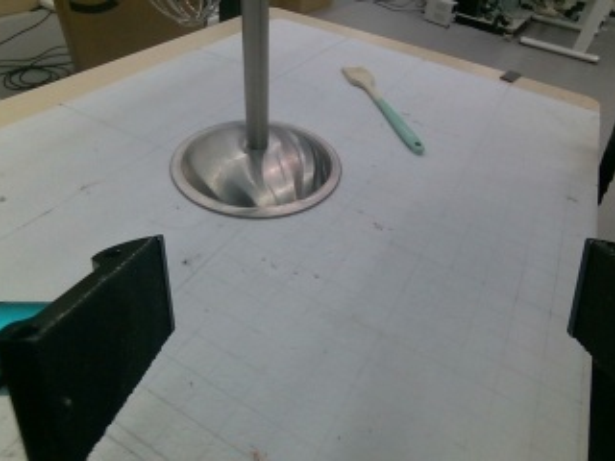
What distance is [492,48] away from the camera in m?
2.757

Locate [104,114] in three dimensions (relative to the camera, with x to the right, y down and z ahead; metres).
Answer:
(-0.199, -0.115, 0.420)

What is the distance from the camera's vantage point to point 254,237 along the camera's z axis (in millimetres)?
309

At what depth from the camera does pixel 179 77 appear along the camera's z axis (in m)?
0.493

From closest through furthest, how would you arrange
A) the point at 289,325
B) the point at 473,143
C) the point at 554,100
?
the point at 289,325 < the point at 473,143 < the point at 554,100

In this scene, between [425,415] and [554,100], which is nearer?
[425,415]

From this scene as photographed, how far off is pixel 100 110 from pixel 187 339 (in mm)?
289

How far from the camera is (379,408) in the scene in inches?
8.72

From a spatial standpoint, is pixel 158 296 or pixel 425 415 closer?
pixel 158 296

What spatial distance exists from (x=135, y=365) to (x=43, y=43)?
2.503 metres

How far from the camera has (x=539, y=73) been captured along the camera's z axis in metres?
2.490

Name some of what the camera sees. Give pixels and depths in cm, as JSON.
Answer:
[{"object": "teal-handled spatula", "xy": [383, 106], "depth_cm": 47.0}]

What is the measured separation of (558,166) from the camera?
0.421 meters

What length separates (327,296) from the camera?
273mm

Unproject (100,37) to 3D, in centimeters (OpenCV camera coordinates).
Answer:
(-78.5, -73.6, 162.1)

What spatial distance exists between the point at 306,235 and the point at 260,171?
83 millimetres

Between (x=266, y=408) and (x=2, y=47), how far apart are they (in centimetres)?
241.8

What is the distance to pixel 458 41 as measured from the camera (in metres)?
2.797
